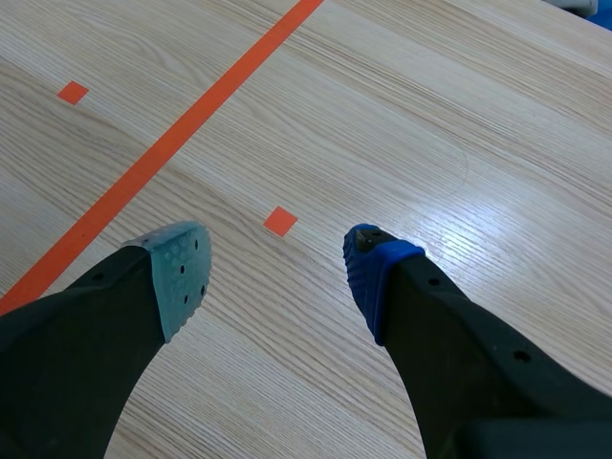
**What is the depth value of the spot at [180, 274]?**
12.3cm

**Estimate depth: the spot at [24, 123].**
30.5cm

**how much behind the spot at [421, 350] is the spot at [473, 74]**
27.6cm

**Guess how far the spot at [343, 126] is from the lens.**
33.5cm

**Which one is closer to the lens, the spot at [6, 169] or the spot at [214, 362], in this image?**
the spot at [214, 362]

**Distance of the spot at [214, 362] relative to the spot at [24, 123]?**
25.3cm

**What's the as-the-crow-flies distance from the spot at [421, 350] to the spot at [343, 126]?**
26.6cm

